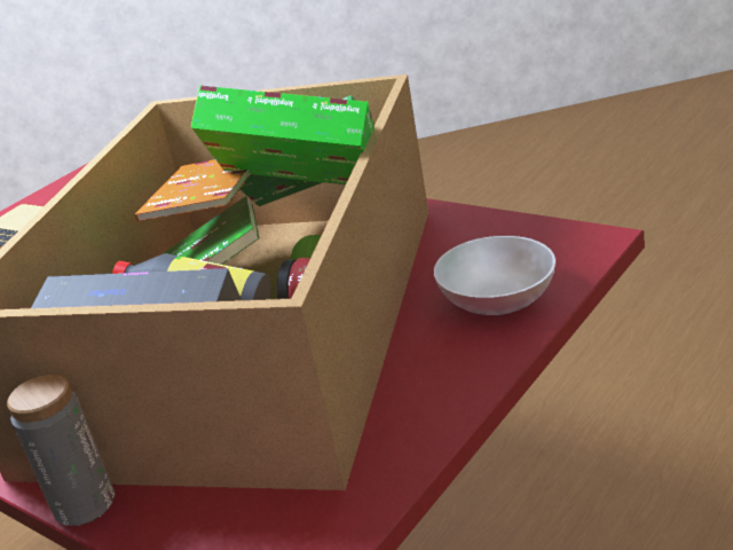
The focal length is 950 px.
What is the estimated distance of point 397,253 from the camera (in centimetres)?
123.4

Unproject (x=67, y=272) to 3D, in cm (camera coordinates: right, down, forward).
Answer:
(-37.4, -0.4, 117.3)

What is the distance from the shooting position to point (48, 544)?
209.1cm

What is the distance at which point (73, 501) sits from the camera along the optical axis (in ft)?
3.109

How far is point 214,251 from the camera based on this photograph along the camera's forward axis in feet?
3.849

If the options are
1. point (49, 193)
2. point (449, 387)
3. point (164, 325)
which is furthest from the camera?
point (49, 193)

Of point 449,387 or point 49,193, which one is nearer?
point 449,387

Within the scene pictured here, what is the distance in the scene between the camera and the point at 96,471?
3.143 feet

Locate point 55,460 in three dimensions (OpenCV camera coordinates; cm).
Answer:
(-30.5, 18.2, 92.0)

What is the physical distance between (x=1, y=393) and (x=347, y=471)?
1.218ft

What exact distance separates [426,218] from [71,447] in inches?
27.02

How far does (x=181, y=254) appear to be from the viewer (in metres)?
1.281

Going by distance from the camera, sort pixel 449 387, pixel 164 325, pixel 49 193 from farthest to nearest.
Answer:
pixel 49 193 → pixel 449 387 → pixel 164 325

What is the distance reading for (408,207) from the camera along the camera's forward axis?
1.309 metres

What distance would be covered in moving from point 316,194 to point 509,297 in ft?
1.448

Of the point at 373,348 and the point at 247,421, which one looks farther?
the point at 373,348

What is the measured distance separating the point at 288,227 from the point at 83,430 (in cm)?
61.5

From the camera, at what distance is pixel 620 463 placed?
79.91 inches

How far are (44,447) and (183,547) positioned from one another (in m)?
0.167

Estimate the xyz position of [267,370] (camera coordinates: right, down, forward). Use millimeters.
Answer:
(-93, 90, 892)

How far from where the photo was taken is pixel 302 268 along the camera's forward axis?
1.166m

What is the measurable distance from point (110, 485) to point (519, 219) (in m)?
0.698
